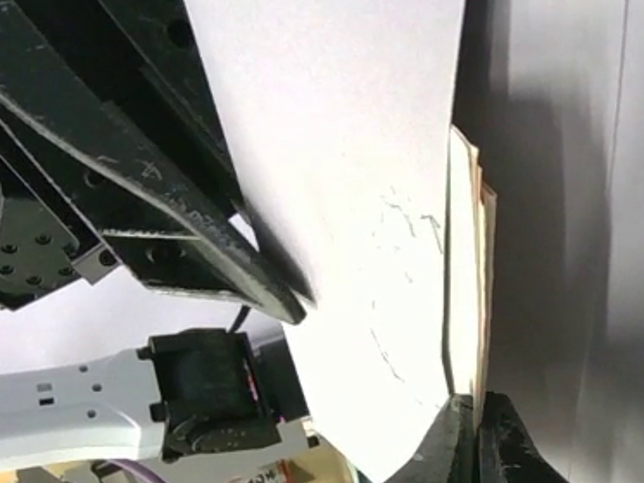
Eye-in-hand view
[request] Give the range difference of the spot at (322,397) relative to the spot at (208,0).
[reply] The distance from the camera to the spot at (322,397) exceeds that to the spot at (208,0) by 0.063 m.
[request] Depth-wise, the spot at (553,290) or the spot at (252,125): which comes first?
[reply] Checking the spot at (553,290) against the spot at (252,125), the one with less depth is the spot at (553,290).
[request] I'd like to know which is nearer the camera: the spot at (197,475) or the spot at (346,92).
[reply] Of the spot at (197,475) and the spot at (346,92), the camera is closer to the spot at (346,92).
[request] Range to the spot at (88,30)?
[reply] Looking through the camera, the spot at (88,30) is about 0.223 m away.
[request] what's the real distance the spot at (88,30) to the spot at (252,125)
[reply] The spot at (252,125) lies at a distance from the spot at (88,30) of about 0.068 m.
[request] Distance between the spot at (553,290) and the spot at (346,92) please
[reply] The spot at (553,290) and the spot at (346,92) are 0.059 m apart.
